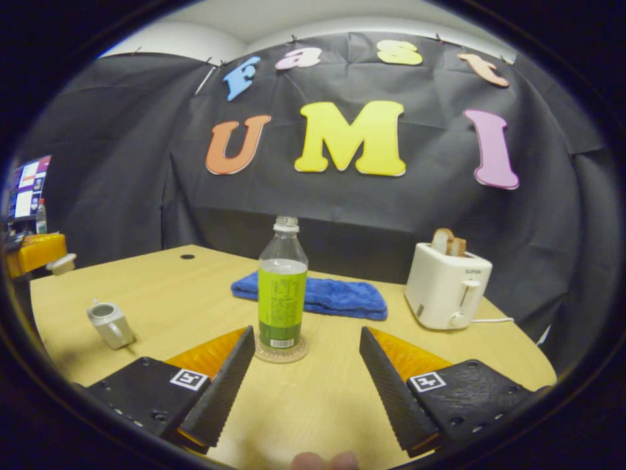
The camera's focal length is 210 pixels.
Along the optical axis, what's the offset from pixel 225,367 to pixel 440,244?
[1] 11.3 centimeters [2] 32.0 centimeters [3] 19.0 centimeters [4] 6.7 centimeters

[2]

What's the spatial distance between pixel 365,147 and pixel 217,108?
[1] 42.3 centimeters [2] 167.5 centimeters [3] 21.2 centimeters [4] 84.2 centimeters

[4]

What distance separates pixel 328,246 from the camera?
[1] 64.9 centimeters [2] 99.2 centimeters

[1]

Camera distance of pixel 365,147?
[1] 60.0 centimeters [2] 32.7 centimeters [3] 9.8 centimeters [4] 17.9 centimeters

[1]

